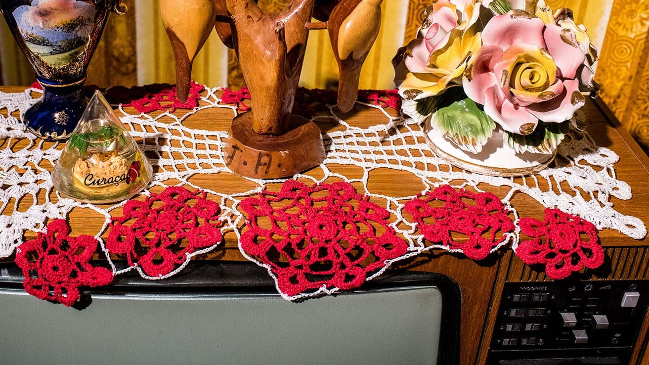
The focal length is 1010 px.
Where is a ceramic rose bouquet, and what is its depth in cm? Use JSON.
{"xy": [496, 69], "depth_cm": 79.9}
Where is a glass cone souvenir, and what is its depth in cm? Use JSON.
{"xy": [100, 159], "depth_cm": 79.4}
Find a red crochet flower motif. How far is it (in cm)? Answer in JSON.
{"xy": [318, 236], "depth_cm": 76.4}
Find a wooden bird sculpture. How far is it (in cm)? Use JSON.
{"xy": [184, 21], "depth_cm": 77.0}
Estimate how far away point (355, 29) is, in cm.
76.4
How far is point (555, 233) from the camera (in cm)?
77.6
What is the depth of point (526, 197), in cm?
82.0
